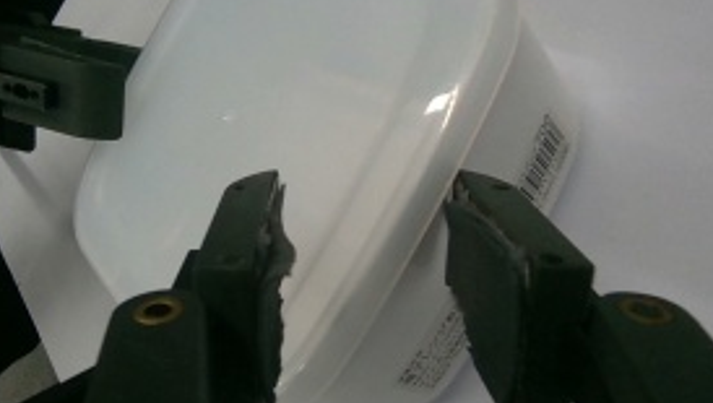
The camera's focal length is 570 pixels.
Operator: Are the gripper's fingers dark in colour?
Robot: Yes, the gripper's fingers are dark.
Operator: Does the spot at pixel x=303, y=19 lie beyond 20 centimeters of the camera? Return a boolean.
Robot: False
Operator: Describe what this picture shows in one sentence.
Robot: Dark gripper fingers are positioned around the edge of a whitish plastic container with rounded corners, which rests on a white surface.
Operator: For this image, is the container located at x=290, y=81 less than 20 centimeters away from the camera? Return a boolean.
Robot: True
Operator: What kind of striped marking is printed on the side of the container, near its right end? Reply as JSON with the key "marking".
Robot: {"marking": "barcode"}
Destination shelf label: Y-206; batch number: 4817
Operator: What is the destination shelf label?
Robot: The destination shelf label is Y-206.
